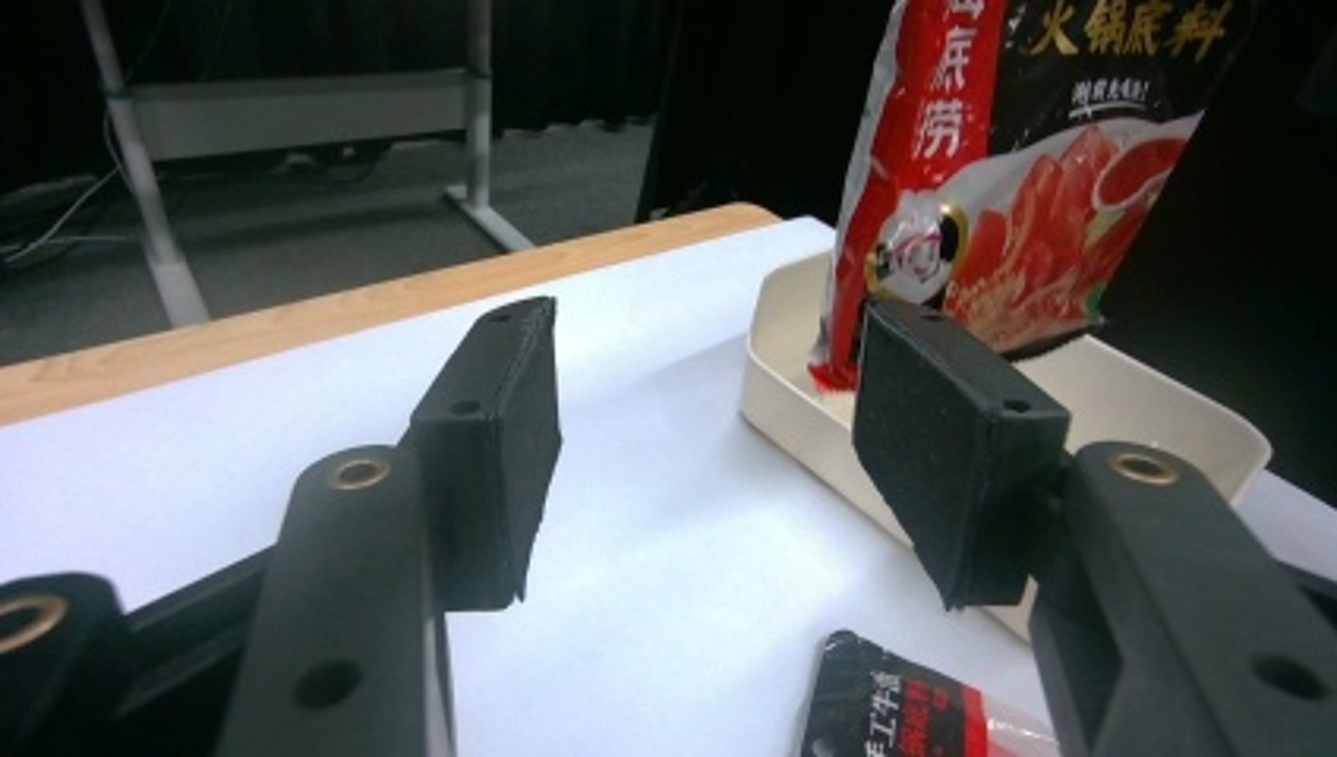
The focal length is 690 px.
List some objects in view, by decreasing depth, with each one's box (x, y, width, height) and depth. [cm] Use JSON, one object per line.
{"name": "grey metal stand", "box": [82, 0, 451, 328], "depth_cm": 144.2}
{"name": "white plastic tray", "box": [741, 255, 530, 382], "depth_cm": 37.6}
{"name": "black red food packet", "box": [801, 631, 259, 126], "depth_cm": 27.9}
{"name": "red hotpot seasoning bag", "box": [810, 0, 445, 391], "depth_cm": 23.5}

